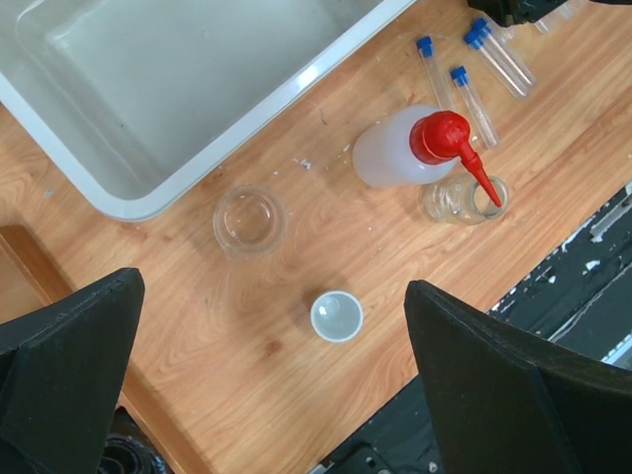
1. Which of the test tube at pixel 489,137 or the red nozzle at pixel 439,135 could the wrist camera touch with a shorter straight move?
The red nozzle.
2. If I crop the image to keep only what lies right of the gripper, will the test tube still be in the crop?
Yes.
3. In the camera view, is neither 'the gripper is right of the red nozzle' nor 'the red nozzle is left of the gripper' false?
No.
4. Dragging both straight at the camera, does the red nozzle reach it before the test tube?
Yes.
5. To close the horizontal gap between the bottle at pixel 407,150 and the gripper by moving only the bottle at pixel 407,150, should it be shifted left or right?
Left.
